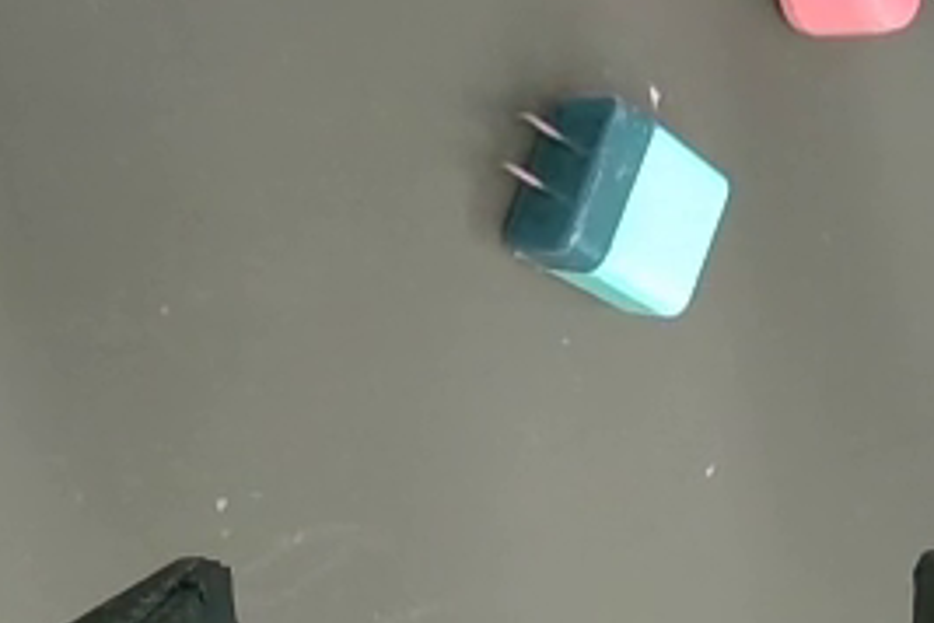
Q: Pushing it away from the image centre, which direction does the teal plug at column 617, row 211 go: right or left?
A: right
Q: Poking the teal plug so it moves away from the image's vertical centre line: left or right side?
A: left
